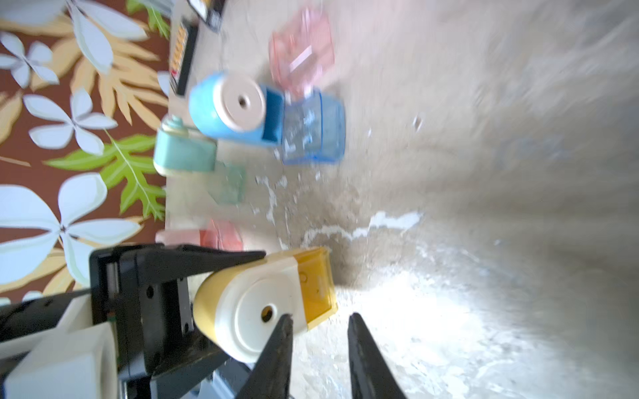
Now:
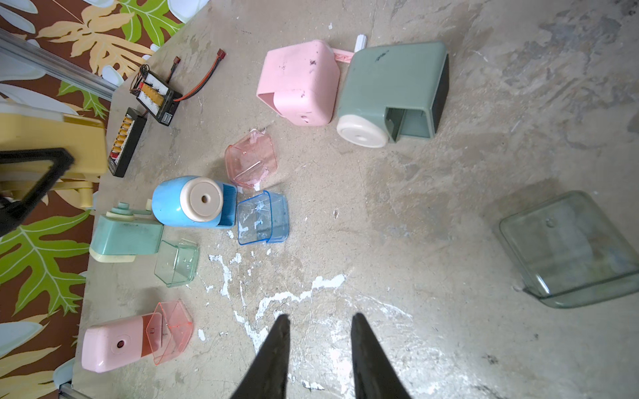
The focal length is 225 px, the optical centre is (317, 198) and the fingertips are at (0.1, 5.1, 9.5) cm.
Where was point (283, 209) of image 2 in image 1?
[339, 120]
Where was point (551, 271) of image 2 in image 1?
out of view
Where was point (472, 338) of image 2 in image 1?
out of view
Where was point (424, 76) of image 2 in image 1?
out of view
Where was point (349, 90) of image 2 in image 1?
out of view
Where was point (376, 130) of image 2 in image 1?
out of view
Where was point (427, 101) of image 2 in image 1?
out of view
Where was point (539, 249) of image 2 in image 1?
out of view
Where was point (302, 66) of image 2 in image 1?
out of view
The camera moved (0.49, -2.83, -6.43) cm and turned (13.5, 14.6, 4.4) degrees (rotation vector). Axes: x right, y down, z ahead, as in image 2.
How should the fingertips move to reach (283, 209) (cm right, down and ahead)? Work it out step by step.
In image 1: (339, 120)
Lens distortion: small, but non-square pixels can throw off triangulation
Depth by eye ≈ 27.5 cm
Right of the camera ≈ -4.1 cm
Down from the camera ≈ 1.2 cm
From the fingertips = (right, down, depth) - fingertips = (-4.1, 1.2, 27.5) - (0.1, 5.1, 9.5) = (-4.2, -3.9, 18.0) cm
Would the fingertips close on that exact spot? no
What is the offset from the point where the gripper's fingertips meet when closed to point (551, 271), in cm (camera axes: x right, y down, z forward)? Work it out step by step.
In image 1: out of view, so can't triangulate
Depth by eye ≈ 13.5 cm
Right of the camera ≈ 14.1 cm
Down from the camera ≈ 4.1 cm
From the fingertips = (right, down, depth) - fingertips = (14.1, 4.1, 13.5) - (0.1, 5.1, 9.5) = (14.0, -1.0, 4.0) cm
Would the fingertips close on that exact spot? no
